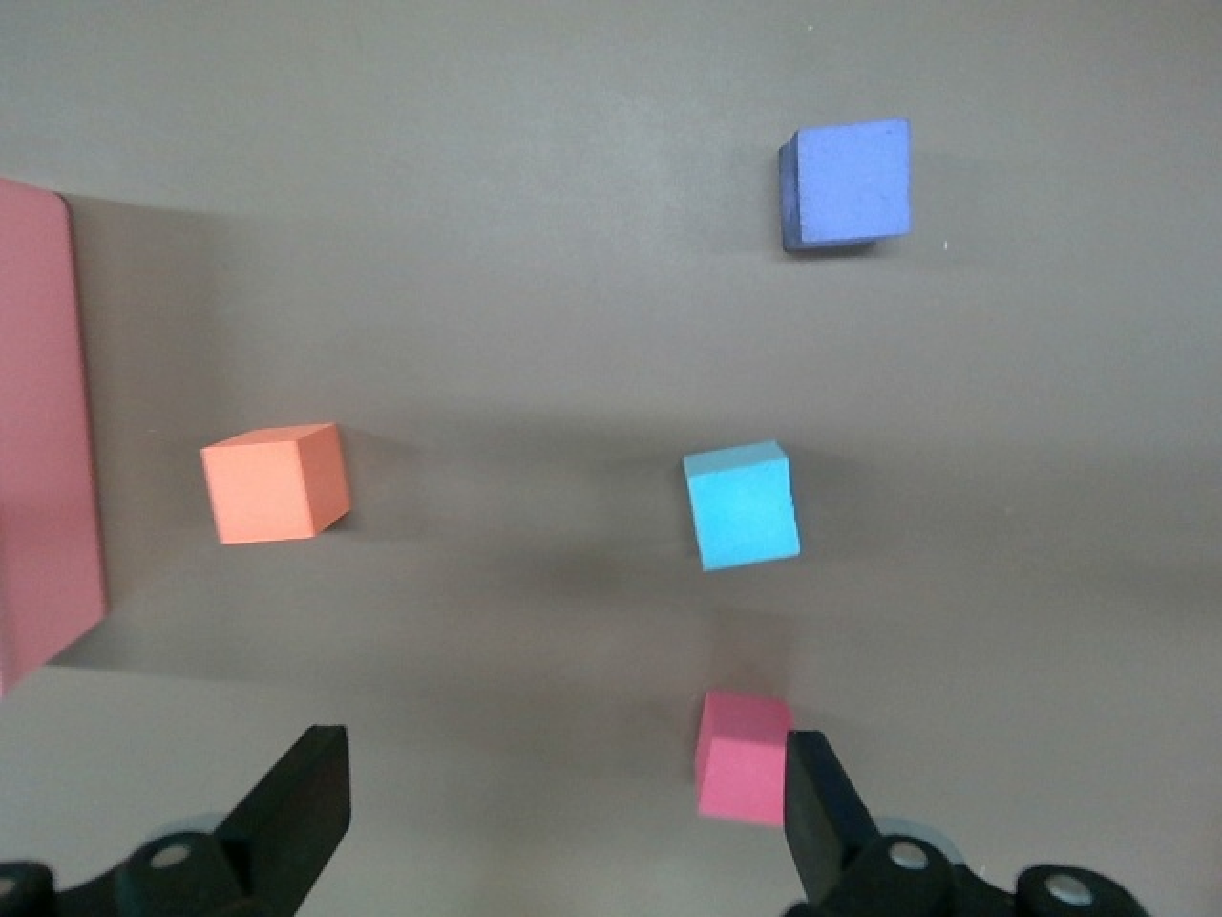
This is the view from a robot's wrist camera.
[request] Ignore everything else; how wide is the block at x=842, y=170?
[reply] Roughly 0.068 m
